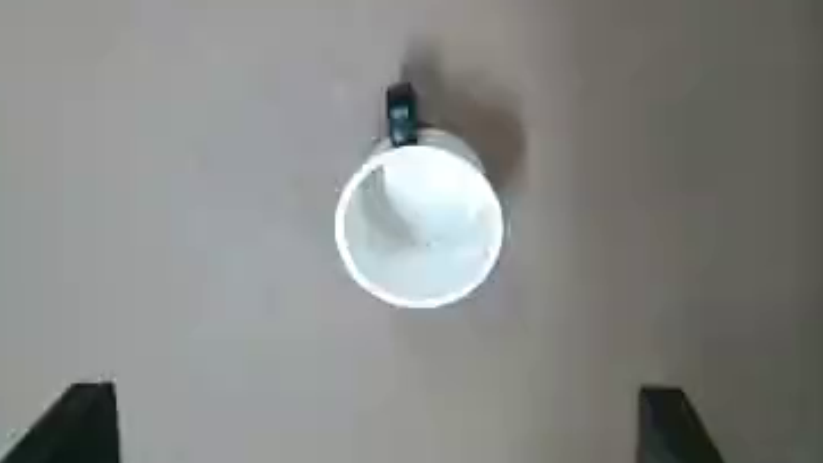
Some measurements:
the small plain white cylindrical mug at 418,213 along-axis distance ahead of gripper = 42.9 cm
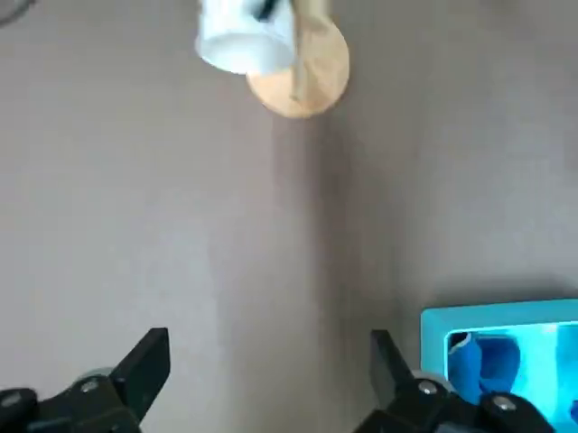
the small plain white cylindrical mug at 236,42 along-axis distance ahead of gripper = 19.3 cm
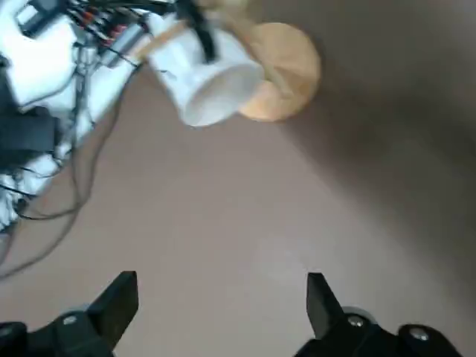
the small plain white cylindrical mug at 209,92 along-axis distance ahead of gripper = 14.9 cm
